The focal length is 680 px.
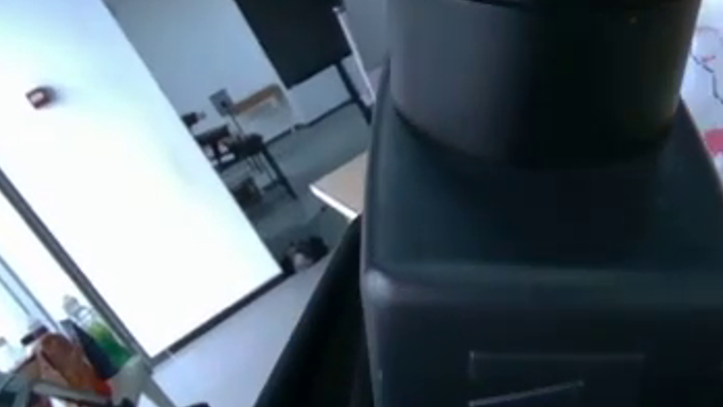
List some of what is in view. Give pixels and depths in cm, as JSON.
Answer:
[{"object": "bottle", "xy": [551, 333], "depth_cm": 6.2}]

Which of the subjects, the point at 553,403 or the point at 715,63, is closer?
the point at 553,403

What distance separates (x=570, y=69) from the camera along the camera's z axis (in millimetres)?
63

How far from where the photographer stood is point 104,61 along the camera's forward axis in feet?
10.46

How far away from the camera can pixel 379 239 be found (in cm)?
6.5

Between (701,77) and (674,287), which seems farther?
(701,77)

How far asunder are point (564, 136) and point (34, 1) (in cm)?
342.1

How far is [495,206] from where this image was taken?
0.218 ft

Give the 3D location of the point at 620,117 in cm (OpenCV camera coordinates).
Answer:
(2.6, -0.9, 6.7)

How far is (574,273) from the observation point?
6.0 centimetres

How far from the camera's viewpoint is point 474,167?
71 millimetres

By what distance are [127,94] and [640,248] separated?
3.37m

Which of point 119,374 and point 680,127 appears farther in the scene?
point 119,374

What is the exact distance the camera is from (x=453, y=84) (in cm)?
6.9

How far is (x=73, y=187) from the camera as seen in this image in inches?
124.21

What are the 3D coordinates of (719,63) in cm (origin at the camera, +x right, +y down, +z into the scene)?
(23.2, -9.2, 41.9)

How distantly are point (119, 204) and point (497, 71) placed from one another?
3342 millimetres

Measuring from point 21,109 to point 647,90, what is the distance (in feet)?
11.00
